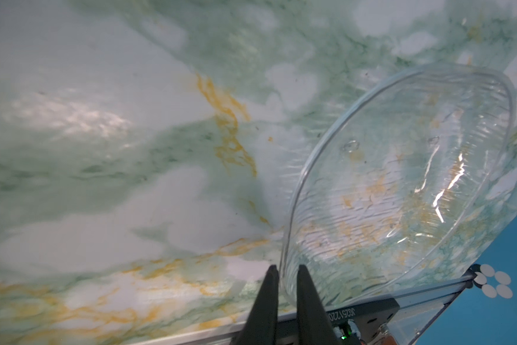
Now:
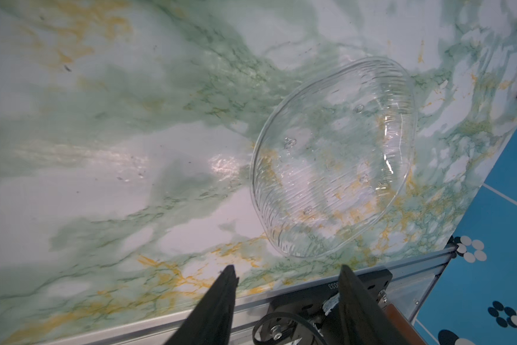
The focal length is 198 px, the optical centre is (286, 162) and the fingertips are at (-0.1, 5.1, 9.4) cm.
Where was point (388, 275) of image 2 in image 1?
[394, 307]
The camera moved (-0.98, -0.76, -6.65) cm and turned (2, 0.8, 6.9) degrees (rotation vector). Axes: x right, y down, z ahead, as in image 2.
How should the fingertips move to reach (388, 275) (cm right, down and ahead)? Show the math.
Match in image 1: (394, 307)
Lens distortion: small
Without the rotation = (394, 307) rotated by (-2, -0.8, -6.9) degrees = (410, 302)
Disparity in y = 302 - 275 = 27 px
Pixels from centre = 302 - 162 = 140 px
Depth = (focal length · move down - pixels from centre · move ahead) / disparity = (198 · (-0.76) - 140 · (-6.65)) / 27 = (-150.48 - (-931)) / 27 = 780.52 / 27 = 28.9 cm
Right of the camera ≈ 14.9 cm
Down from the camera ≈ 15.5 cm
From the fingertips = (right, down, depth) - fingertips = (14.9, 15.5, 28.9) - (-0.1, 5.1, 9.4) = (15.0, 10.4, 19.5) cm
If I closed now, would that point be between the fingertips? no
